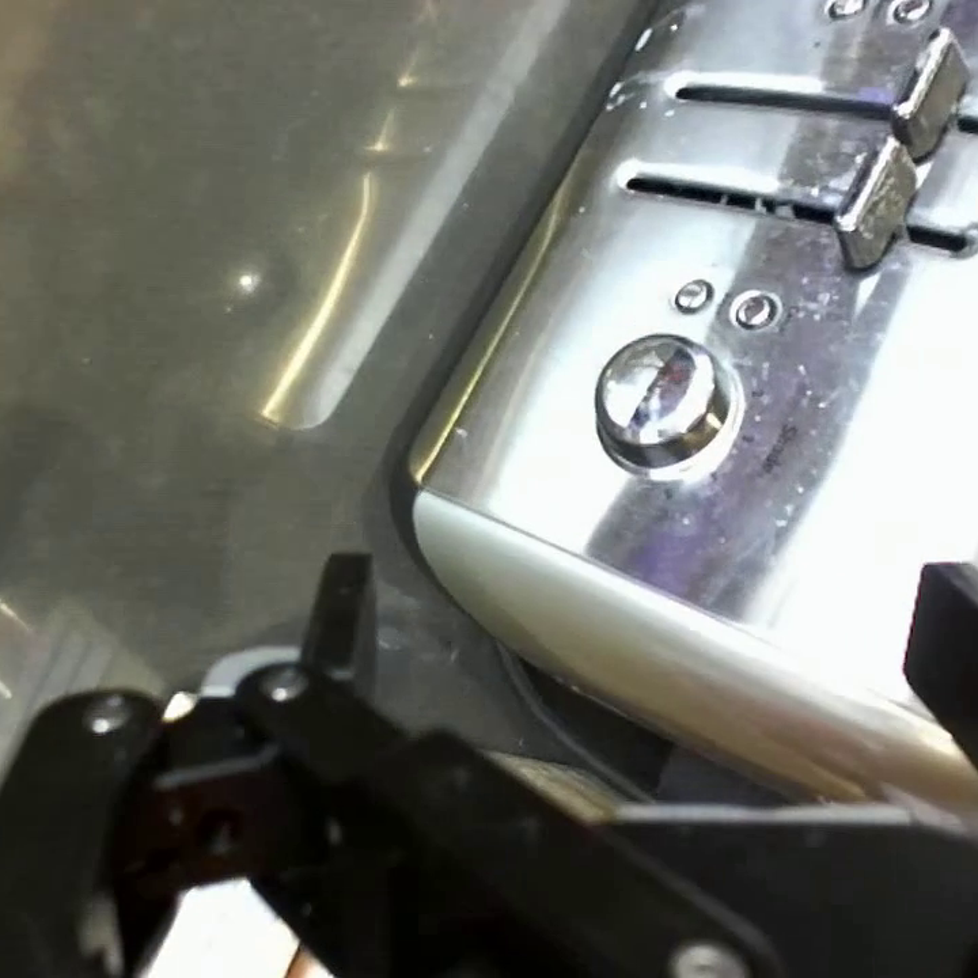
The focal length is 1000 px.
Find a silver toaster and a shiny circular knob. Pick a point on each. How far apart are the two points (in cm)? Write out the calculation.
Silver toaster: at (905, 328), depth ~ 26.1 cm
Shiny circular knob: at (663, 395), depth ~ 27.9 cm
Gap in the image plane ~ 6.2 cm
Depth gap = 27.9 - 26.1 = 1.8 cm
Straight-line distance = sqrt(gap in the image plane**2 + depth gap**2) = sqrt(6.2**2 + 1.8**2) = 6.5 cm
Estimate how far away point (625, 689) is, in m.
0.293
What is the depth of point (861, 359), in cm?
26.3
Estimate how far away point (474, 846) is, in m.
0.083
